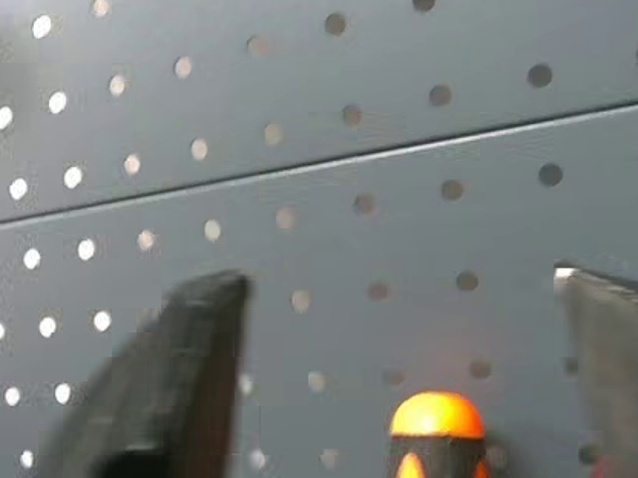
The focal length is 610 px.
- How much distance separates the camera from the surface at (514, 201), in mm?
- 157 millimetres
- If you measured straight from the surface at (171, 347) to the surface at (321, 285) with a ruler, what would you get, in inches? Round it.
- 4 inches
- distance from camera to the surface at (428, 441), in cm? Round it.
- 14 centimetres
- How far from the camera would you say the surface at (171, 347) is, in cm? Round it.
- 8 centimetres
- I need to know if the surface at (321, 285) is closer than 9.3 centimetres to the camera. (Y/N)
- N
